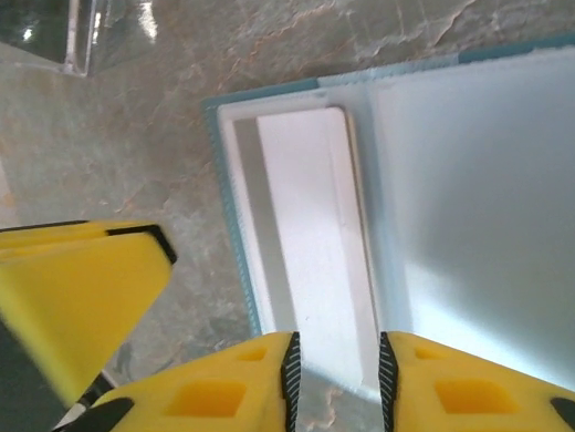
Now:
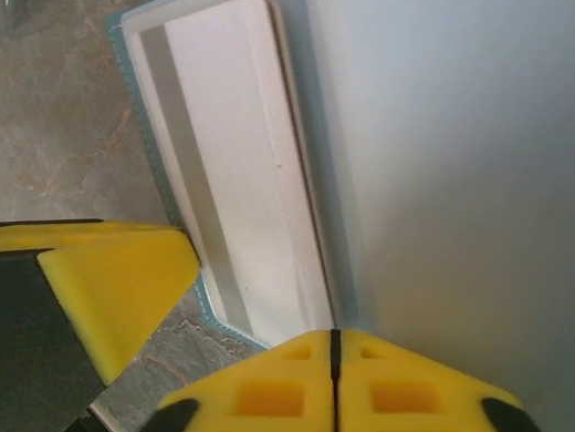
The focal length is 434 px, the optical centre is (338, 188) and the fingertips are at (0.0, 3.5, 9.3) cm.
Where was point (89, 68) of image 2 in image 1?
[189, 105]
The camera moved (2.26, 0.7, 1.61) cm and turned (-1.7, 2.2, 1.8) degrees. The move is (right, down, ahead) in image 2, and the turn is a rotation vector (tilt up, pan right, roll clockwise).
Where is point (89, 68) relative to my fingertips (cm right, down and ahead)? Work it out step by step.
Same point in image 1: (189, 105)
Lens distortion: small
Without the rotation = (189, 105) rotated by (1.7, -2.2, -1.8) degrees = (166, 95)
Parallax in x = 166 - 89 = 77 px
Pixels from centre = 166 - 338 = -172 px
Depth = (focal length · move right - pixels from centre · move ahead) / parallax = (434 · 2.26 - (-172) · 1.61) / 77 = (980.84 - (-276.92)) / 77 = 1257.76 / 77 = 16.3 cm
Right of the camera = (x - centre x) · depth / focal length = (89 - 338) · 16.3 / 434 = -9.4 cm
Down from the camera = (y - centre y) · depth / focal length = (68 - 188) · 16.3 / 434 = -4.5 cm
From the fingertips = (right, down, depth) - fingertips = (-9.4, -4.5, 16.3) - (0.0, 3.5, 9.3) = (-9.4, -8.0, 7.0) cm
Would closing now pinch that exact spot? no
